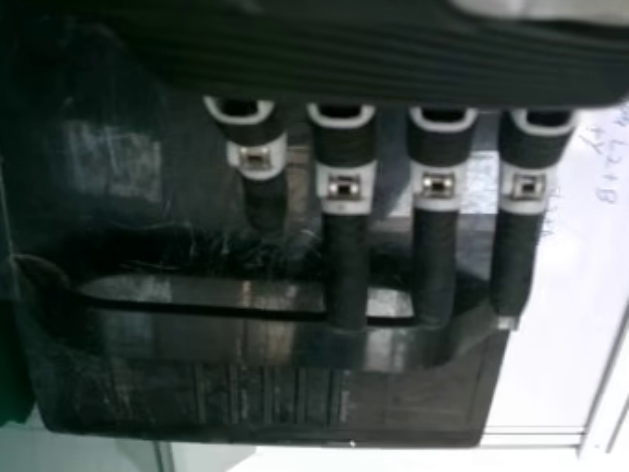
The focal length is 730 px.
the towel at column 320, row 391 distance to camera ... not found
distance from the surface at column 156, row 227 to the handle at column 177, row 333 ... 1.9 inches
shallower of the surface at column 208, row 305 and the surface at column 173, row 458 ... the surface at column 208, row 305
